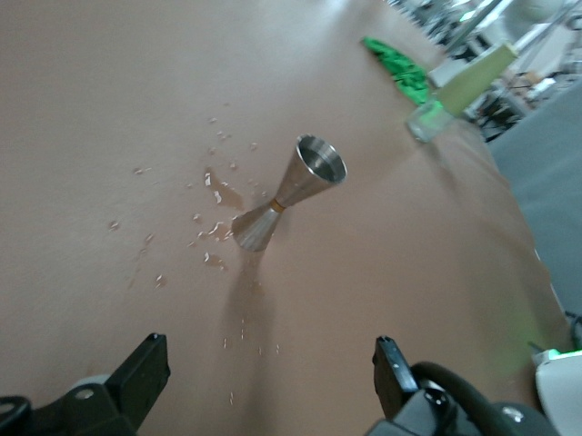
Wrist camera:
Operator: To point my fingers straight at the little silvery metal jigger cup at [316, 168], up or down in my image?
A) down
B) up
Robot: B)
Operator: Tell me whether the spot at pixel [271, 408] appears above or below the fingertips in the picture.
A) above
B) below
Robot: B)
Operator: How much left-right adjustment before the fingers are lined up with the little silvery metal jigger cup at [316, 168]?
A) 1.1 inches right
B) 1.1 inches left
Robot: A)
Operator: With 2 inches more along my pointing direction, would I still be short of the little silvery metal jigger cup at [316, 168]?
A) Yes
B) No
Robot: A)
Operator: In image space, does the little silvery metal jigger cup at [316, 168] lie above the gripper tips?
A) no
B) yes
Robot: B)
